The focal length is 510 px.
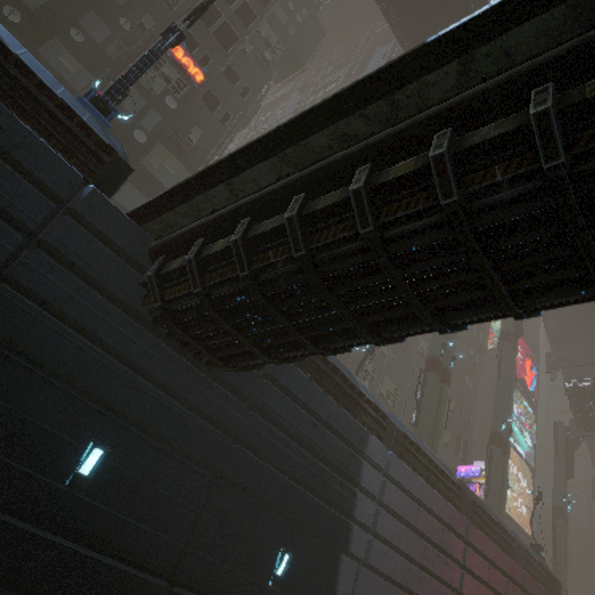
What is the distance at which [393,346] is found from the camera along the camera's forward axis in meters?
39.7

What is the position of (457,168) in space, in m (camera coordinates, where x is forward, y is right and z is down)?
(6.55, 2.12, -1.69)

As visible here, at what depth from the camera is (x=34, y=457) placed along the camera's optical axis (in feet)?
31.3

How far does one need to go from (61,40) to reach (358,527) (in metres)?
24.0

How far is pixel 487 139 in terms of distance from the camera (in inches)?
243

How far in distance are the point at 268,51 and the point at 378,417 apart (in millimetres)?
27653

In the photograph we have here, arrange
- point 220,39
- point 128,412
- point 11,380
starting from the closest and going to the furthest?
point 11,380, point 128,412, point 220,39

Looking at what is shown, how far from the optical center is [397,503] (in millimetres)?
16478

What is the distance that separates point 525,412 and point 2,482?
54466mm

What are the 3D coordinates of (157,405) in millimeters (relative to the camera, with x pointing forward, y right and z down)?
(11157, -2884, 2310)

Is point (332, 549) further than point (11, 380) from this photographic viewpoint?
Yes

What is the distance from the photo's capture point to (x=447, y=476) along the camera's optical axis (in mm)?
20330

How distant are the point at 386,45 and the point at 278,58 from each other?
1675 centimetres

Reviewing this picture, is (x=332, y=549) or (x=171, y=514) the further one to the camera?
(x=332, y=549)

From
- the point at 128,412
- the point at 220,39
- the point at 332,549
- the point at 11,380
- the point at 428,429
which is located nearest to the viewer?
the point at 11,380

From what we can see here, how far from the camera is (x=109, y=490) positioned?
405 inches

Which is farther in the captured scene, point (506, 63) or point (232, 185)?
point (232, 185)

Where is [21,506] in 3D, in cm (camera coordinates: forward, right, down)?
(922, -461, 357)

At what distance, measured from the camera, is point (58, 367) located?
9943 mm

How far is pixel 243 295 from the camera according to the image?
9.50m

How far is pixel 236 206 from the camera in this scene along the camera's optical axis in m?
9.85

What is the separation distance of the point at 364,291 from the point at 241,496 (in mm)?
6852

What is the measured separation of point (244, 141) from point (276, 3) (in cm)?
2151
